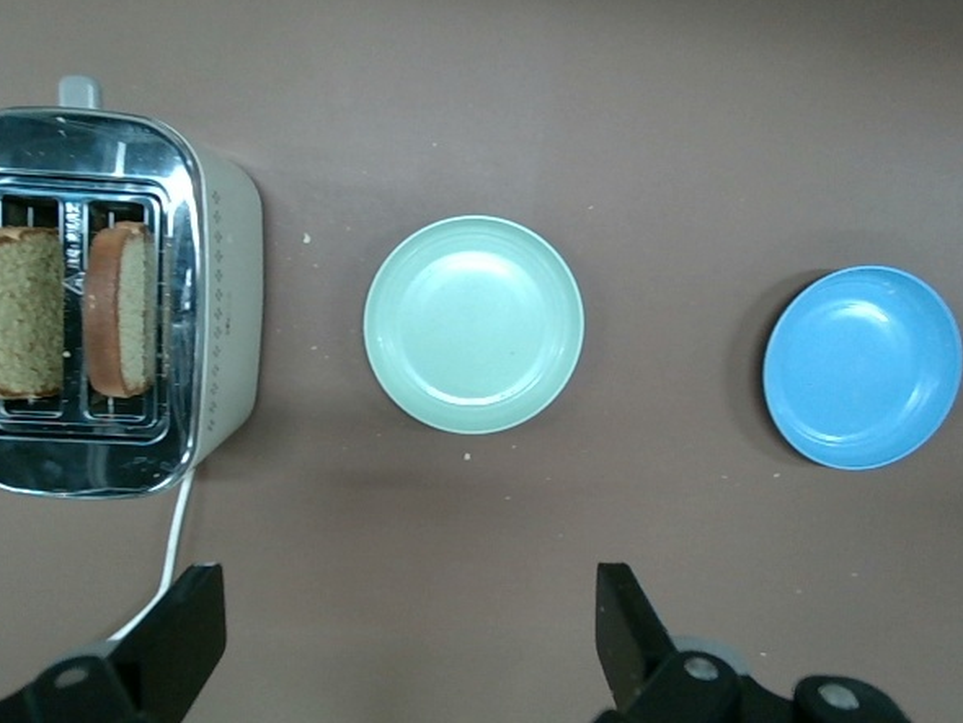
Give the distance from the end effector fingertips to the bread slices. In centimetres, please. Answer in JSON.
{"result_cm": 33.9}
